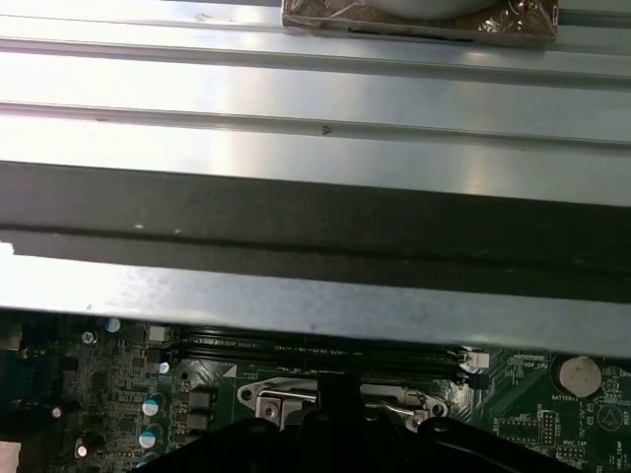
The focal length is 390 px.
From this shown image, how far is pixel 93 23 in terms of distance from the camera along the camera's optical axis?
234mm

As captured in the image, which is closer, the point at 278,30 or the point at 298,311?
the point at 298,311

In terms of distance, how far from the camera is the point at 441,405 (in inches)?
7.51

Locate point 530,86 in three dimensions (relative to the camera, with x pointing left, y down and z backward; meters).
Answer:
(-0.129, -0.092, -0.230)

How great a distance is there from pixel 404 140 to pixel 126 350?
0.191m

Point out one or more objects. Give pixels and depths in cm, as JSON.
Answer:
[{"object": "grey case wall", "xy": [316, 296], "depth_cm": 4.8}]

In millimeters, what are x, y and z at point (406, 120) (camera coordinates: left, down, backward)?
(-55, -71, -229)

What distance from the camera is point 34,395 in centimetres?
19.0

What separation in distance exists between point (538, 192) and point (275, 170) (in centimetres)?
15.3

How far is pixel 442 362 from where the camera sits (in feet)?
0.622

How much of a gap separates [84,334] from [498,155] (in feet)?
0.806

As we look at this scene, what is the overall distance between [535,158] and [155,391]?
245 mm

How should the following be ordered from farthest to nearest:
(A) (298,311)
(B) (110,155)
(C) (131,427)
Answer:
(B) (110,155), (C) (131,427), (A) (298,311)

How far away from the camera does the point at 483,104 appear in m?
0.229

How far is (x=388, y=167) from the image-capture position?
229 mm

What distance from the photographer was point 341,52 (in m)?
0.232

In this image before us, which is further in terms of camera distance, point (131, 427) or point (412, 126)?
point (412, 126)

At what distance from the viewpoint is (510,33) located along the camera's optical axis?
0.222 meters
